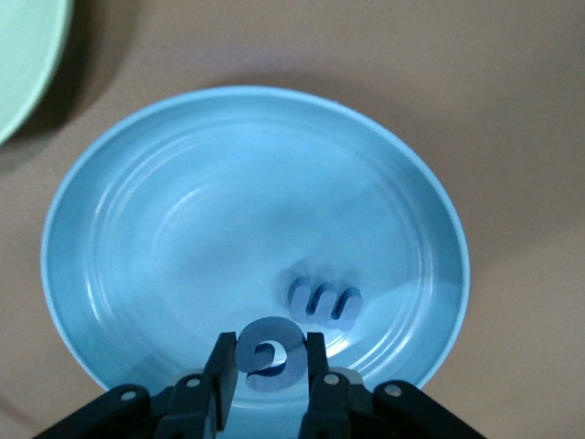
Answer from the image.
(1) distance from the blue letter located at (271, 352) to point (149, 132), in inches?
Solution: roughly 4.1 inches
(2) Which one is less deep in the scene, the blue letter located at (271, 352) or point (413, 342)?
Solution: the blue letter located at (271, 352)
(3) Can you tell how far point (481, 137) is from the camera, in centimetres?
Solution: roughly 16.0 centimetres
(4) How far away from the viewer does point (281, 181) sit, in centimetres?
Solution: roughly 16.3 centimetres
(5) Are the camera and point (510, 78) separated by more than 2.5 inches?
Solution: yes
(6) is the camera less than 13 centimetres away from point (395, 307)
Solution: no
